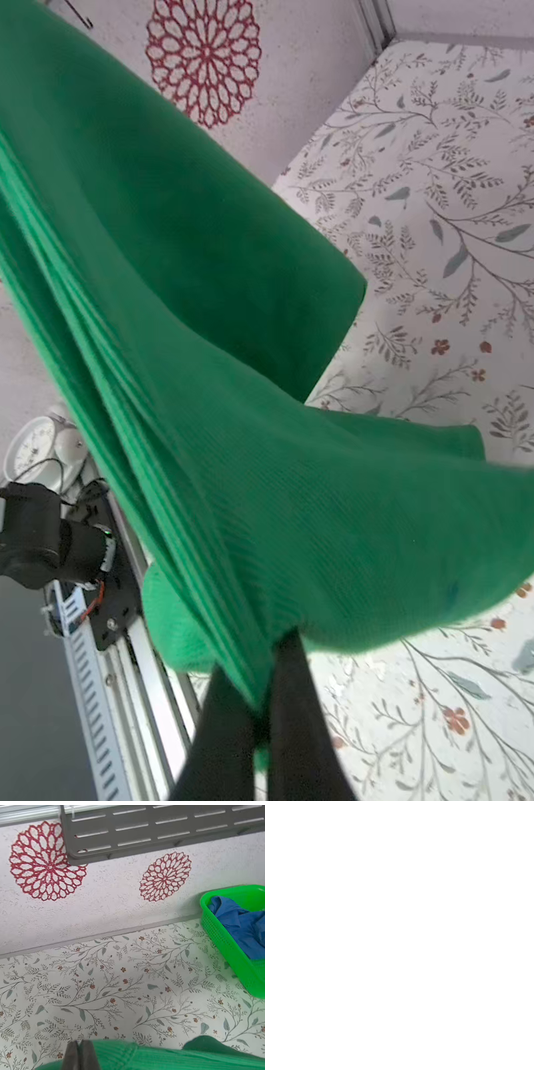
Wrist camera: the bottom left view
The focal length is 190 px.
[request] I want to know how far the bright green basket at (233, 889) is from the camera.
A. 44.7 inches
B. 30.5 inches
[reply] B.
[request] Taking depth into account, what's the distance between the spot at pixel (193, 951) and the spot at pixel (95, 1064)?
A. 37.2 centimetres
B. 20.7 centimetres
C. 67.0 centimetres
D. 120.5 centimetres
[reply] C.
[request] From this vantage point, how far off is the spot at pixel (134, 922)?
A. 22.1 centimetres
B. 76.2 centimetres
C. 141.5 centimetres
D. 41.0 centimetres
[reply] B.
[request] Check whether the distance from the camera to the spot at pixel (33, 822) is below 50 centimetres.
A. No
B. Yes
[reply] B.
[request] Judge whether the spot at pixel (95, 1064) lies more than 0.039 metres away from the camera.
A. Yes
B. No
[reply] A.
